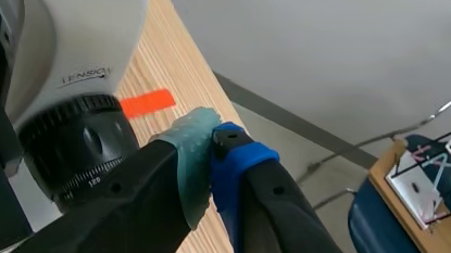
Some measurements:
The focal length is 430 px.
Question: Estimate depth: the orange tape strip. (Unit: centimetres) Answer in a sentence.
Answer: Measured from the camera, the orange tape strip is 40.3 centimetres away.

